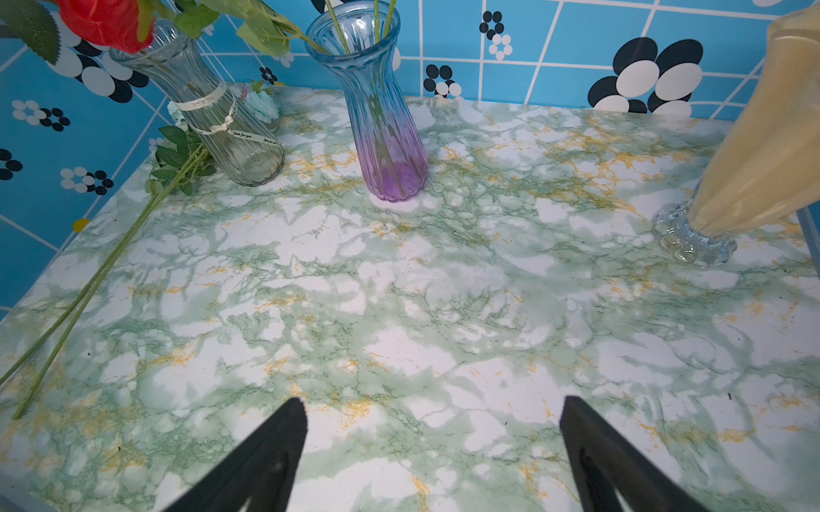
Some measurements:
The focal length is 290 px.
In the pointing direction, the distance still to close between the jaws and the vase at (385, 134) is 324 millimeters.
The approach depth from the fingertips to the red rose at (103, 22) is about 218 millimeters.
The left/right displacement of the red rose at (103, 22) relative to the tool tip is 263 millimeters to the left.
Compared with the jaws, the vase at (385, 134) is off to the left.
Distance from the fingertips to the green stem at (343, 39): 358 millimeters.
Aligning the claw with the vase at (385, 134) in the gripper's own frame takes 54 millimeters to the left and 49 millimeters up.
